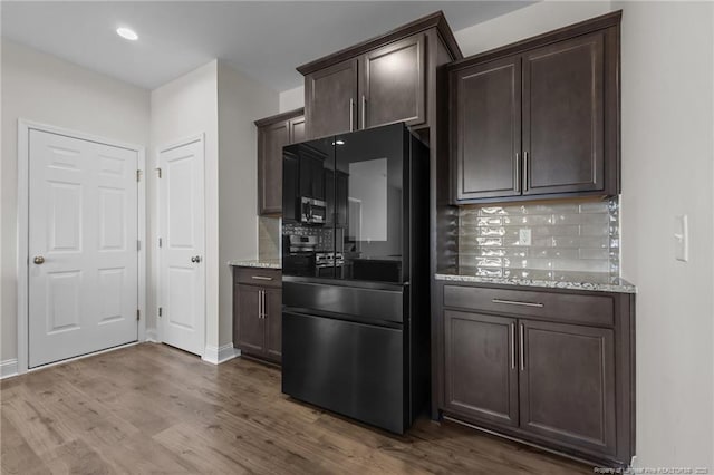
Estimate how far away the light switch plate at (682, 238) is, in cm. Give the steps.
Endpoints: (680, 215), (681, 261)
Actual span ≈ 12.8 cm
Apparent span = √((681 − 680)² + (261 − 215)²) = 46 px
Focal length ≈ 330 px
Depth = focal length × actual span / apparent span = 330 × 12.8 / 46 = 91.8 cm
